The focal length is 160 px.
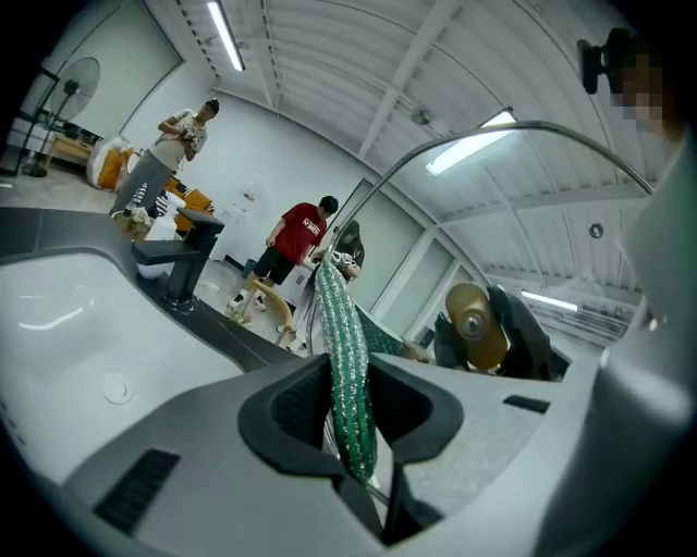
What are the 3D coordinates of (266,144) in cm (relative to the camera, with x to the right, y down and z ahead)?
(-138.5, -228.7, 222.5)

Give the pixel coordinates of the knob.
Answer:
(476, 323)

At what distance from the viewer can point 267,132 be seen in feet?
7.151

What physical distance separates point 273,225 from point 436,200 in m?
2.846

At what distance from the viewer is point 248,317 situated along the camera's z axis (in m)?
0.768

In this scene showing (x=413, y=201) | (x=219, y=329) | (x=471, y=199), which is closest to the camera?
(x=219, y=329)

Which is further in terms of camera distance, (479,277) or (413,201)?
(479,277)

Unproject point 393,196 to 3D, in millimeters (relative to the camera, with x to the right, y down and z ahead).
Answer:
(887, -1486, 2831)

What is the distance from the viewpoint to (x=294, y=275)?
2154 millimetres

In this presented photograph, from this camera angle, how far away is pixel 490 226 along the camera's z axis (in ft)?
7.003

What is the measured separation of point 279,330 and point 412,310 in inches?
103.71

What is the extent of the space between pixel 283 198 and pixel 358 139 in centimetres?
159.4

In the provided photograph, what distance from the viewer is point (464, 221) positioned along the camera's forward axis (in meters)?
2.297

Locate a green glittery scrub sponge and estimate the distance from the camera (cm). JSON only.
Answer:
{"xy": [346, 364], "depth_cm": 8.4}

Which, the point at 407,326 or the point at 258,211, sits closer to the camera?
the point at 258,211

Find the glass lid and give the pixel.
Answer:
(512, 133)

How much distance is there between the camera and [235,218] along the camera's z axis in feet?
6.732

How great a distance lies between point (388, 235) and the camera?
9.833 ft

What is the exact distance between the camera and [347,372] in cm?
8.2

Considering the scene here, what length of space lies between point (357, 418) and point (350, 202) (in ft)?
9.898
